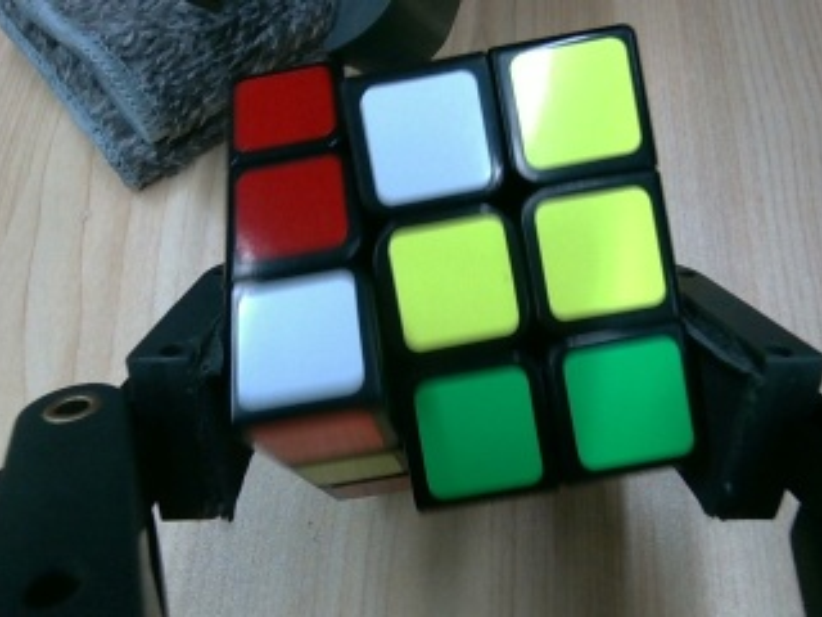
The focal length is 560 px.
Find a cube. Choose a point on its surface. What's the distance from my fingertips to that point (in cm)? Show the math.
Where the fingertips would meet: pixel (433, 284), depth ≈ 10.8 cm
Cube: pixel (455, 271), depth ≈ 6.3 cm
Ahead = object depth - fingertip depth = 6.3 - 10.8 = -4.5 cm
Right of the fingertips ≈ 0.1 cm
Down from the fingertips ≈ 0.0 cm
Distance = √(ahead² + right² + down²) = √((-4.5)² + 0.1² + 0.0²) = 4.5 cm
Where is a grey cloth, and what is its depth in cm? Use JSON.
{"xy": [145, 78], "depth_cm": 13.7}
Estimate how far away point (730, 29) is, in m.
0.155
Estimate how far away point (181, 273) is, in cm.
15.1
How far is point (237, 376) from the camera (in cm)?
6.0
